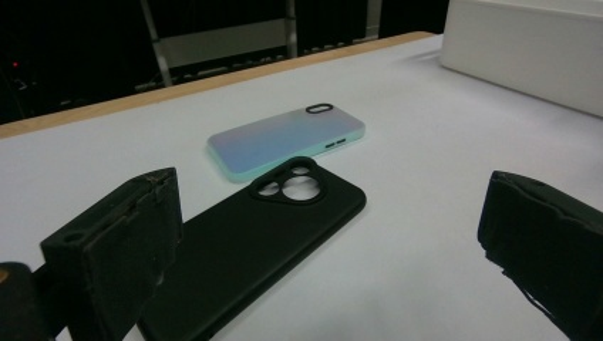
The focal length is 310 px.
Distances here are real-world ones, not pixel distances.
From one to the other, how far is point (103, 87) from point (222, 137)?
1619 mm

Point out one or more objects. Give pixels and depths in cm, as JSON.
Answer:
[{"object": "pastel blue-pink phone case", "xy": [285, 139], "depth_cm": 29.4}, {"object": "black phone case", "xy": [263, 240], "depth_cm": 19.7}, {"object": "long white bin", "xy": [525, 57], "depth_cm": 36.1}]

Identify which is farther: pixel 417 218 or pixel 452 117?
pixel 452 117

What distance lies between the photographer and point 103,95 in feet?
5.246

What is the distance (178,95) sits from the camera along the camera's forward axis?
456 millimetres

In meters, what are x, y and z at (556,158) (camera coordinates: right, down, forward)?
(0.230, -0.011, 0.276)

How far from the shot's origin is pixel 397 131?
1.046ft

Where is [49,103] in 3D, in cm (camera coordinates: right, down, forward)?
(-126.1, -34.0, 152.9)

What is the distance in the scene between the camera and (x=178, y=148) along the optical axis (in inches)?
11.98

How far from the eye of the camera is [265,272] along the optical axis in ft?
0.588

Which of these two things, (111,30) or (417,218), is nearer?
(417,218)

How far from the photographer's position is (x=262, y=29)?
5.670 feet

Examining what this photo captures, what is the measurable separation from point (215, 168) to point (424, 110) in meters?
0.242

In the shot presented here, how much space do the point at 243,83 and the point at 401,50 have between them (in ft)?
0.942

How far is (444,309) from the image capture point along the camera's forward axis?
169mm

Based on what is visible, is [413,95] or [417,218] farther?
[413,95]

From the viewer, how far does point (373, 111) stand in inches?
14.03

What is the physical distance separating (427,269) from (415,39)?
1.887 ft
